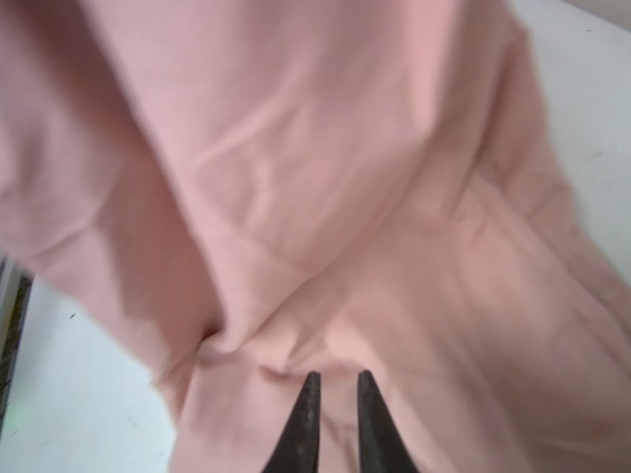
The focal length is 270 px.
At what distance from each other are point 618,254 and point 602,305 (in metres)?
0.045

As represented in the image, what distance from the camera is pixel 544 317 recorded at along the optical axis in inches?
6.37

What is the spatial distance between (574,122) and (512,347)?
0.213 metres

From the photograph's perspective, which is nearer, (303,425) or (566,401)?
(303,425)

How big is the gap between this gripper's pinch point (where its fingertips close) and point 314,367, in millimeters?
104

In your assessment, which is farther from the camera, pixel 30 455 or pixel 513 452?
pixel 30 455

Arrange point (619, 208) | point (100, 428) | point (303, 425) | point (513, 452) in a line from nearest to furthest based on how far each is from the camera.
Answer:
point (303, 425)
point (513, 452)
point (619, 208)
point (100, 428)

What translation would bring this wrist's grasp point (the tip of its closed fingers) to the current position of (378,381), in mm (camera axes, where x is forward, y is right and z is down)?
(77, 34, 40)

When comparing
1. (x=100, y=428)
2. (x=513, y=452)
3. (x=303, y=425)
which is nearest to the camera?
(x=303, y=425)

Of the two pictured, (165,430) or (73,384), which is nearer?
(165,430)

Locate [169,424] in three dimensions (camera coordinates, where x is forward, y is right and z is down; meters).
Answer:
(0.211, -0.107, 0.131)

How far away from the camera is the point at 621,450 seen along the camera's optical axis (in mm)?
130

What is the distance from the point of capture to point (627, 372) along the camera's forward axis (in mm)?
139

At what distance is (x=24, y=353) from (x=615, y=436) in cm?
46.4

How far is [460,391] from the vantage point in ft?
0.520

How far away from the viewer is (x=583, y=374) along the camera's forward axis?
0.478ft

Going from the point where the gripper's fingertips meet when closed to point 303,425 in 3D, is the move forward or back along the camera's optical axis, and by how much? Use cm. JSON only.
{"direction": "back", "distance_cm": 2.5}

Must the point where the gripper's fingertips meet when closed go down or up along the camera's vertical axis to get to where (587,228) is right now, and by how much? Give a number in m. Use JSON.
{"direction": "up", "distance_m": 0.054}

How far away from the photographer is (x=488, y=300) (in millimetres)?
175

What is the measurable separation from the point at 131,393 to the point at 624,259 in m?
0.386

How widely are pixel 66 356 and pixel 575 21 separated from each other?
628mm

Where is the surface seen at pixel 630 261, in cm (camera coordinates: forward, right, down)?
(16.7, 22.2, 1.7)

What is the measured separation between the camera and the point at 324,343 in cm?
19.4

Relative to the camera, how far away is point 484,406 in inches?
6.03

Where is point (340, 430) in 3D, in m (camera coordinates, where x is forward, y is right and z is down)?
(0.170, 0.017, 0.116)

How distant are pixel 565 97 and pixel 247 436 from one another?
392 mm

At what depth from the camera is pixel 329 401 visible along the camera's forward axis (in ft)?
0.587
